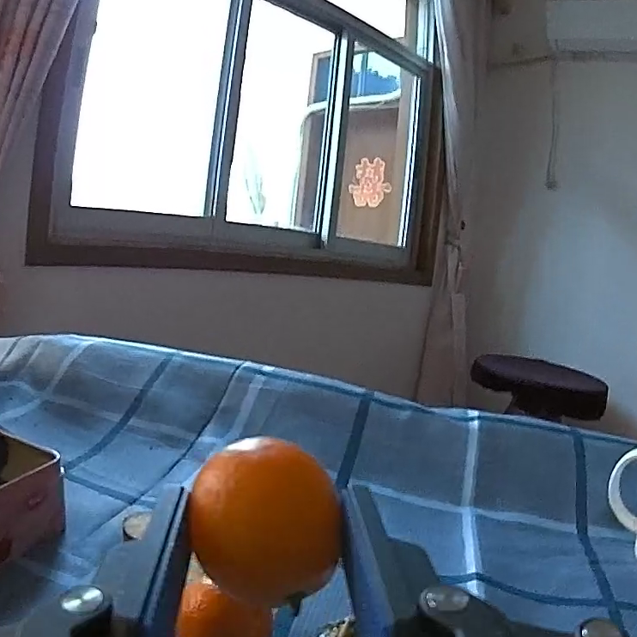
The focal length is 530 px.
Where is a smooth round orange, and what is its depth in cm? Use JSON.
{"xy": [264, 512], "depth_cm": 10.8}
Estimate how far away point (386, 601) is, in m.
0.08
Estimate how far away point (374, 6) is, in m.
2.00
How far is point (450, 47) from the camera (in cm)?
197.2
